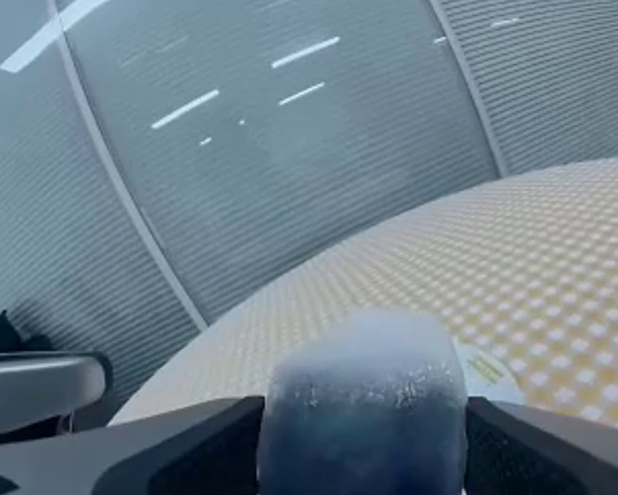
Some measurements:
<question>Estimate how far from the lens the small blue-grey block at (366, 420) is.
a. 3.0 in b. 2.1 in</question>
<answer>a. 3.0 in</answer>
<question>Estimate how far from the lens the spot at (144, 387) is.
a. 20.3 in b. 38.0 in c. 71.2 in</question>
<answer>a. 20.3 in</answer>
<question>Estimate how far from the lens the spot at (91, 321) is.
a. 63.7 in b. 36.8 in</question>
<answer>b. 36.8 in</answer>
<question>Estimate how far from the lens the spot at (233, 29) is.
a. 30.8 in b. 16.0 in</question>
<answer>a. 30.8 in</answer>
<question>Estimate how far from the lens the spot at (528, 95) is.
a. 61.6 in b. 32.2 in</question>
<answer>b. 32.2 in</answer>
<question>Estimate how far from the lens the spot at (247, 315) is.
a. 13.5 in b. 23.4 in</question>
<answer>b. 23.4 in</answer>
